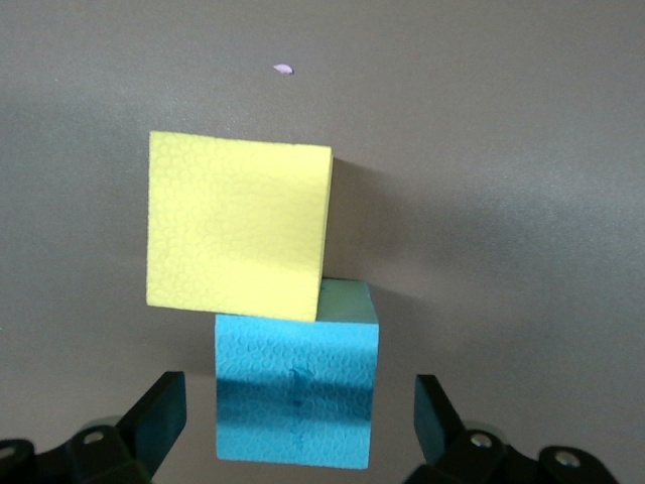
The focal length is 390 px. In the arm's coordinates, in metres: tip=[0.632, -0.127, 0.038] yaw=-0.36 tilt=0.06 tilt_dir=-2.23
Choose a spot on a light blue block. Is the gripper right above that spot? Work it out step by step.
Light blue block: at (294, 380)
Going straight down, the gripper lands at: (301, 394)
Gap right in the image ≈ -0.001 m
Gap up in the image ≈ 0.016 m
Image right, in the arm's axes = (cos(yaw), sin(yaw)) = (cos(-0.36), sin(-0.36)) = (0.936, -0.352)
Image up, in the arm's axes = (-sin(yaw), cos(yaw)) = (0.352, 0.936)
Move = gap right × image right + gap up × image up = -0.001 × (0.936, -0.352) + 0.016 × (0.352, 0.936) = (0.005, 0.015) m
Goal = tip + move = (0.632, -0.127) + (0.005, 0.015) = (0.637, -0.112) m
Length of the move = √(0.005² + 0.015²) = 0.016 m
Lined up (within 0.02 m)? 0.016 < 0.02, so yes
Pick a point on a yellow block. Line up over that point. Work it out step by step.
Yellow block: at (238, 212)
Going straight down, the gripper lands at: (301, 394)
Gap right in the image ≈ -0.017 m
Gap up in the image ≈ 0.078 m
Image right, in the arm's axes = (cos(yaw), sin(yaw)) = (cos(-0.36), sin(-0.36)) = (0.936, -0.352)
Image up, in the arm's axes = (-sin(yaw), cos(yaw)) = (0.352, 0.936)
Move = gap right × image right + gap up × image up = -0.017 × (0.936, -0.352) + 0.078 × (0.352, 0.936) = (0.012, 0.079) m
Goal = tip + move = (0.632, -0.127) + (0.012, 0.079) = (0.644, -0.048) m
Length of the move = √(0.012² + 0.079²) = 0.080 m
Already lined up (within 0.02 m)? 0.080 ≥ 0.02, so no
